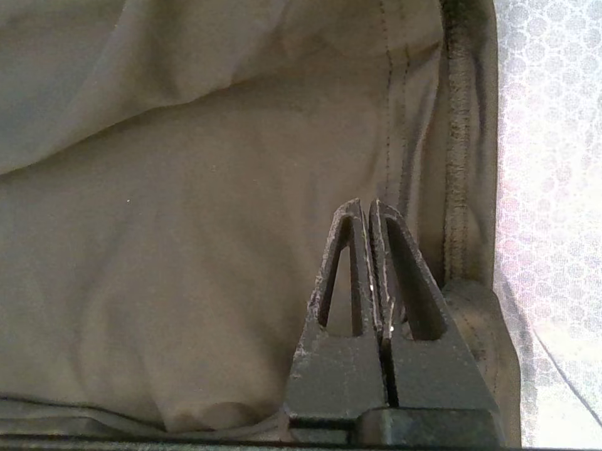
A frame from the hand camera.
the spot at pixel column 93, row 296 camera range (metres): 0.196
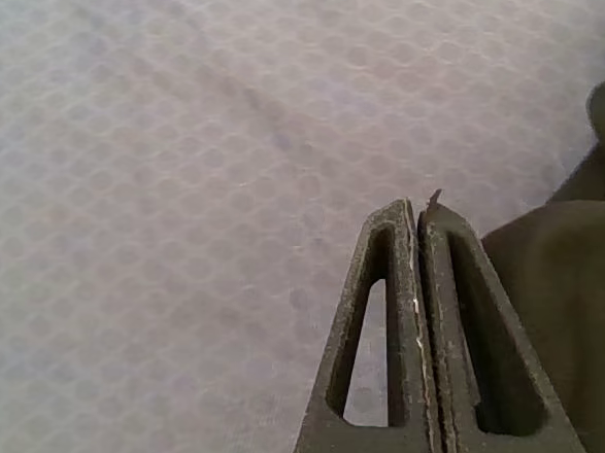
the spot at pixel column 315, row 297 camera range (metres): 0.177
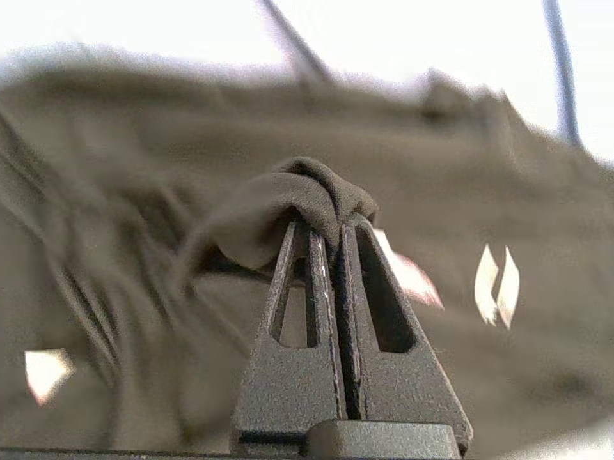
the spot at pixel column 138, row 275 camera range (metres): 0.192
